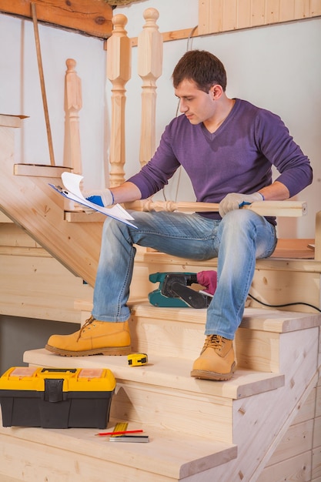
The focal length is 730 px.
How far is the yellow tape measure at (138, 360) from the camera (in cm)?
229.5
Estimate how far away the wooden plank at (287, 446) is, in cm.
273.6
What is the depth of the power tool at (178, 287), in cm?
253.5
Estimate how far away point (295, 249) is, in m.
3.407
